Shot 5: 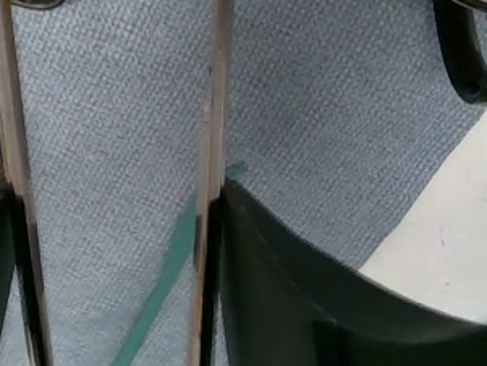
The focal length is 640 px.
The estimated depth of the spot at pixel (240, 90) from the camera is 10.8 inches.
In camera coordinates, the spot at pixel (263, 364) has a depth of 3.7 inches.
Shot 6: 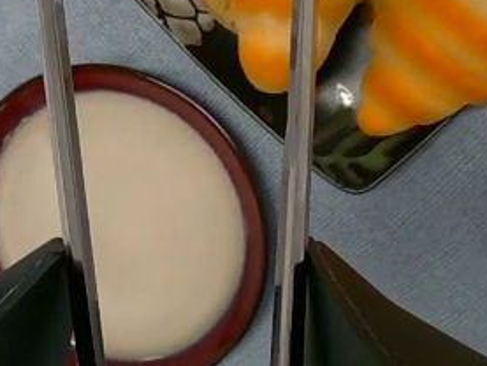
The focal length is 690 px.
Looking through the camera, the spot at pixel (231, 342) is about 15.9 inches away.
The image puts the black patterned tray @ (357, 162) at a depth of 14.3 inches.
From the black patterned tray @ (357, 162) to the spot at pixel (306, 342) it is 9.1 inches.
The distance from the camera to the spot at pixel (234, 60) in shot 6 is 14.6 inches.
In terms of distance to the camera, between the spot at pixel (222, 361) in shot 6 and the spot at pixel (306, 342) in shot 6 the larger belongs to the spot at pixel (222, 361) in shot 6.
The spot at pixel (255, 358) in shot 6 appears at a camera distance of 16.5 inches.
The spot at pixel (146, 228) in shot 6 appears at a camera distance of 16.4 inches.
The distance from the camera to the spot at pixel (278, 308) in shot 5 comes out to 3.3 inches.
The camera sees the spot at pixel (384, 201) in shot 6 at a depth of 14.9 inches.
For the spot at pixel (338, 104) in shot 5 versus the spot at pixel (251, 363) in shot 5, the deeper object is the spot at pixel (338, 104) in shot 5.
